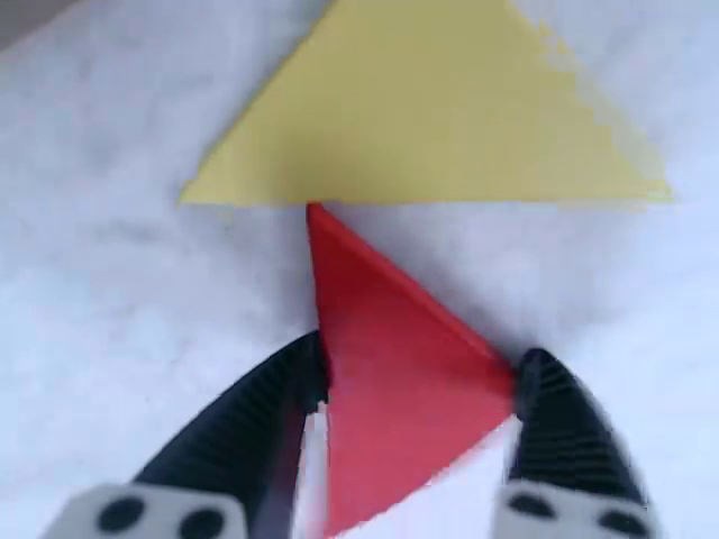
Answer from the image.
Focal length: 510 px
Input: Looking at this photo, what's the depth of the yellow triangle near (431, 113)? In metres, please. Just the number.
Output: 0.104
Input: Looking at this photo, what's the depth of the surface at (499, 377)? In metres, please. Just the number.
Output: 0.126
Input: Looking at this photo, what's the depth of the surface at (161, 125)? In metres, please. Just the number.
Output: 0.107
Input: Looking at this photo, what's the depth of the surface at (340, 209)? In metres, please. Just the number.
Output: 0.115
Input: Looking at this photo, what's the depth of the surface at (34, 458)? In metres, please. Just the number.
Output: 0.154
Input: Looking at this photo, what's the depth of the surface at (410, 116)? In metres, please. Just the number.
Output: 0.104
